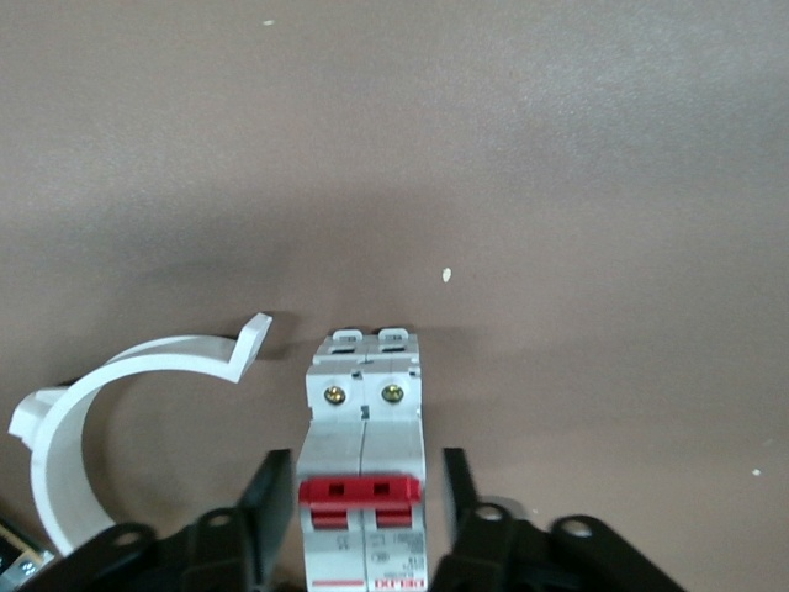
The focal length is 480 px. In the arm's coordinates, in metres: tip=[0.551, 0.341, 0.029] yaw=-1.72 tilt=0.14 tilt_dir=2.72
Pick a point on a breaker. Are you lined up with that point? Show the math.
Breaker: pixel (360, 468)
Where the gripper would land: (366, 471)
Gap right in the picture ≈ 0.002 m
Gap up in the picture ≈ 0.022 m
Picture right, in the arm's axes = (cos(yaw), sin(yaw)) = (cos(-1.72), sin(-1.72)) = (-0.149, -0.989)
Picture up, in the arm's axes = (-sin(yaw), cos(yaw)) = (0.989, -0.149)
Move = gap right · picture right + gap up · picture up = 0.002 · (-0.149, -0.989) + 0.022 · (0.989, -0.149) = (0.021, -0.005) m
Target = tip + move = (0.551, 0.341) + (0.021, -0.005) = (0.572, 0.336) m
Distance to move = √(0.021² + (-0.005)²) = 0.022 m
Lined up (within 0.02 m)? 0.022 ≥ 0.02, so no
